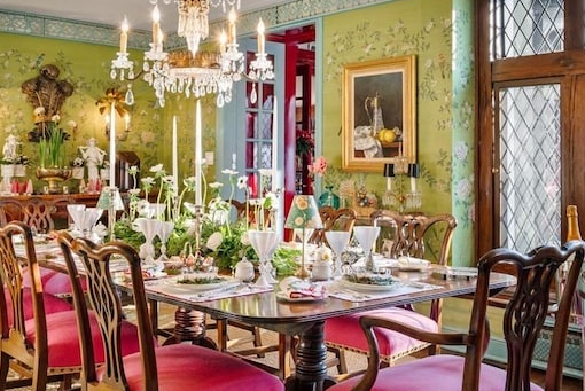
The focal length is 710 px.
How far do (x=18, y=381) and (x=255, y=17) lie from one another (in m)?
3.87

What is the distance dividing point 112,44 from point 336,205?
9.60ft

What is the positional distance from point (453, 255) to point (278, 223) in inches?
74.0

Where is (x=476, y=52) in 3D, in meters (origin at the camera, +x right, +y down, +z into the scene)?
(1.20, -0.94, 4.72)

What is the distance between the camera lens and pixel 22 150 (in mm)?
6134

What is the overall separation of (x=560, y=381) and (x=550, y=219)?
2409 millimetres

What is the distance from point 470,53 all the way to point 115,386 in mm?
3427

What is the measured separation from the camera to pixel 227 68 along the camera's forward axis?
3.48 meters

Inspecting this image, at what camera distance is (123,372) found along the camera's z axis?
214 centimetres

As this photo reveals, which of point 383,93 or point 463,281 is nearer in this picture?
point 463,281

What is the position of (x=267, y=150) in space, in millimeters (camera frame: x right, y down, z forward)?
(-233, -421, 6721)

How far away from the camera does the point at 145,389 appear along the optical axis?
2018mm

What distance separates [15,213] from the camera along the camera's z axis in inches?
218

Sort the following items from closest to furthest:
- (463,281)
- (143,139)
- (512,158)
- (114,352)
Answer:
(114,352) < (463,281) < (512,158) < (143,139)

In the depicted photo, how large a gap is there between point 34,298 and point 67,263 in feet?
1.27

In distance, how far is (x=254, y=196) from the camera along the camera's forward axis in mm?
3993

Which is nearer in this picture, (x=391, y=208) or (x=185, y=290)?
(x=185, y=290)

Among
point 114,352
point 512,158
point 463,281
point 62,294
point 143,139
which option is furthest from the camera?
point 143,139

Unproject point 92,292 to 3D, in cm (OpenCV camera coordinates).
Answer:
(-63, 31, 223)

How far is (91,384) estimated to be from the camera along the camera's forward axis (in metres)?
2.28

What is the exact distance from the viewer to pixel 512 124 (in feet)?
15.2

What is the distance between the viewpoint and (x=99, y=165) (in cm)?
642
